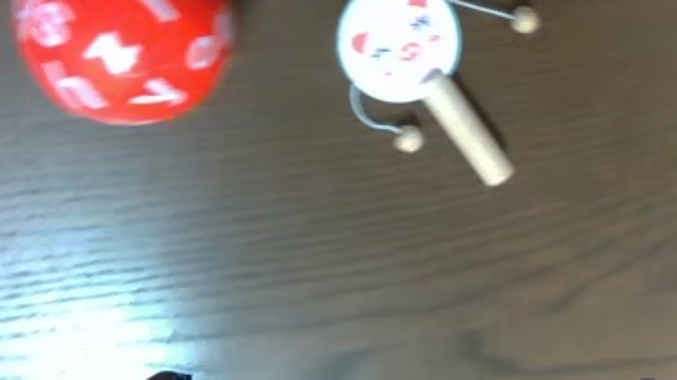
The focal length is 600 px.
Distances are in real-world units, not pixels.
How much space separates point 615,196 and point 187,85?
220mm

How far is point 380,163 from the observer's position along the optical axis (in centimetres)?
26.7

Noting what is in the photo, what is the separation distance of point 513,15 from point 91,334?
0.743 feet

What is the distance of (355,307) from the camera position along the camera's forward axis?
0.283 m

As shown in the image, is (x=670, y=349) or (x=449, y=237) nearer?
(x=449, y=237)

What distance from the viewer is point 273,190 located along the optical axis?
0.261 m

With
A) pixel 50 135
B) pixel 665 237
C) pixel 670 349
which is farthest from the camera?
pixel 670 349

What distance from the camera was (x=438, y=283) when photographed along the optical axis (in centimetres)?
28.8

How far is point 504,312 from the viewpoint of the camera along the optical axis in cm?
30.1

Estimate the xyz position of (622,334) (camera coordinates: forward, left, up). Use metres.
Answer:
(0.322, -0.162, -0.082)

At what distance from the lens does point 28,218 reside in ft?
0.801

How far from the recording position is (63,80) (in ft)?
0.599

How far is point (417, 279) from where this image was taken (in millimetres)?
286

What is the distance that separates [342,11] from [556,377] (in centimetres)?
22.5

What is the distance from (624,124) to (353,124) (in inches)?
5.49

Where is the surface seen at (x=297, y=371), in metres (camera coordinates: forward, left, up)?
(0.285, 0.018, -0.086)

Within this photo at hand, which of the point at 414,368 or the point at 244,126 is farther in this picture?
the point at 414,368

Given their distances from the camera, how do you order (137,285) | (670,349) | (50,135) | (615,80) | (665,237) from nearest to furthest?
(50,135), (137,285), (615,80), (665,237), (670,349)

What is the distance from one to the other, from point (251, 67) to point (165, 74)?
64mm

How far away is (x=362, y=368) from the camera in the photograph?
29.2 cm

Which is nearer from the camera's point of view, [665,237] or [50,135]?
[50,135]

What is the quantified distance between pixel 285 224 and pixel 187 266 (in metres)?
0.045

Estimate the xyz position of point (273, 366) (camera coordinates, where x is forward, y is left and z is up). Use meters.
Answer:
(0.282, 0.029, -0.082)
